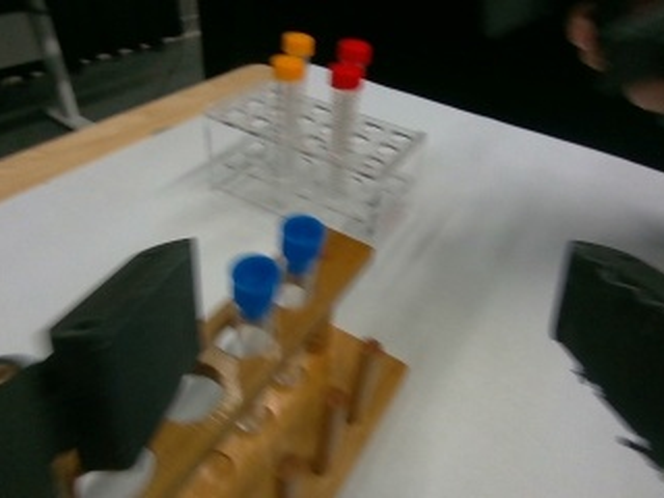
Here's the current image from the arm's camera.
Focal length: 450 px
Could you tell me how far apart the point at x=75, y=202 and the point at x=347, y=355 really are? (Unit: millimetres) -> 261 mm.
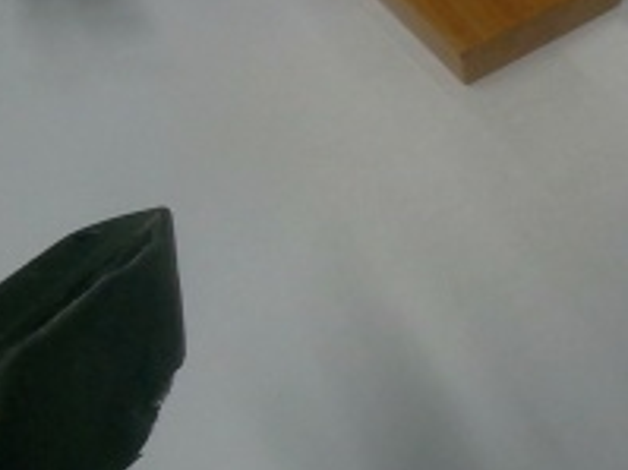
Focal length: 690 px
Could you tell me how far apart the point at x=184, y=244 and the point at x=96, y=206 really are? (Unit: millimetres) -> 37 mm.
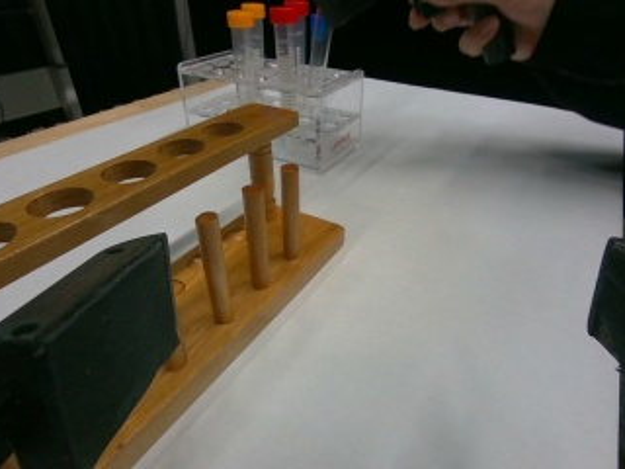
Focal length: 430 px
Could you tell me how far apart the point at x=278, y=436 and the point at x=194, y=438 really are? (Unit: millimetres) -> 34 mm.
